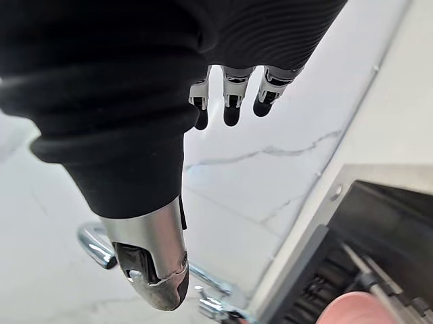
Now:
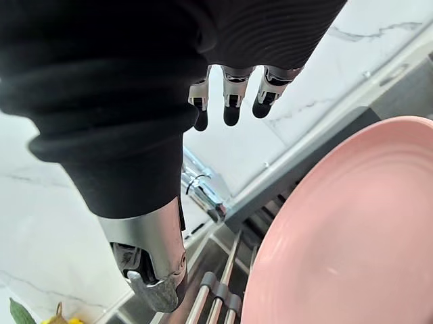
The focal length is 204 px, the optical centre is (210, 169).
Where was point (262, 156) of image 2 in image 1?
[263, 247]
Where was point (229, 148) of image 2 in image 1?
[232, 247]
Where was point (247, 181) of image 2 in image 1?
[257, 273]
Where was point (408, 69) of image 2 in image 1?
[344, 192]
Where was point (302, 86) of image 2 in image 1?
[275, 186]
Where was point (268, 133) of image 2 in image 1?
[261, 227]
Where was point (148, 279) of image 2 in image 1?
on the gripper
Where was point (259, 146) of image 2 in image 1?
[257, 240]
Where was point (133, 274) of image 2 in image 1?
on the gripper
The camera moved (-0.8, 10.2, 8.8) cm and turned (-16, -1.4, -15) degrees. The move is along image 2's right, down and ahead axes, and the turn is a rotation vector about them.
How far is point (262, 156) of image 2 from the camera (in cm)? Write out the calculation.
In image 1: (263, 247)
Lens distortion: small
Corrected for the turn = (263, 247) rotated by (16, 1.4, 15) degrees = (251, 198)
Disparity in y = 198 - 156 = 42 px
Pixels from centre = 198 - 169 = 29 px
Depth = (focal length · move down - pixels from centre · move ahead) / disparity = (204 · 10.2 - 29 · 8.8) / 42 = (2080.8 - 255.2) / 42 = 1825.6 / 42 = 43.5 cm
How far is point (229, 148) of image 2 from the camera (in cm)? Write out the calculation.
In image 1: (232, 247)
Lens distortion: small
Corrected for the turn = (232, 247) rotated by (16, 1.4, 15) degrees = (223, 191)
Disparity in y = 191 - 148 = 43 px
Pixels from centre = 191 - 169 = 22 px
Depth = (focal length · move down - pixels from centre · move ahead) / disparity = (204 · 10.2 - 22 · 8.8) / 43 = (2080.8 - 193.6) / 43 = 1887.2 / 43 = 43.9 cm
